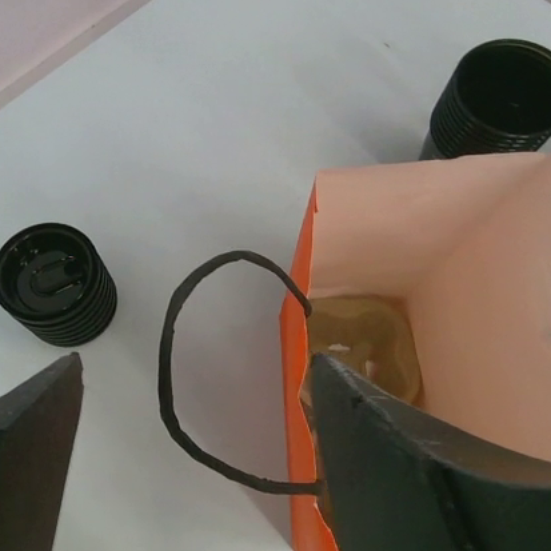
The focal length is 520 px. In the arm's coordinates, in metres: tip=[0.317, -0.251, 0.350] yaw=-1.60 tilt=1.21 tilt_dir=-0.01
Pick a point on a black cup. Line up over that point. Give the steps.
Black cup: pixel (511, 92)
Spot straight below the gripper: (225, 443)
Offset right in the image: about 0.247 m
Offset up in the image: about 0.270 m
Image right, in the arm's axes = (cos(yaw), sin(yaw)) = (cos(-1.60), sin(-1.60)) = (-0.029, -1.000)
Image up, in the arm's axes = (-sin(yaw), cos(yaw)) = (1.000, -0.029)
Move = offset right * image right + offset up * image up = 0.247 * (-0.029, -1.000) + 0.270 * (1.000, -0.029) = (0.263, -0.255) m
New position = tip + move = (0.317, -0.251) + (0.263, -0.255) = (0.580, -0.506) m
Length of the move = sqrt(0.263^2 + (-0.255)^2) = 0.366 m
Lined up already (within 0.02 m)? 0.366 >= 0.02, so no
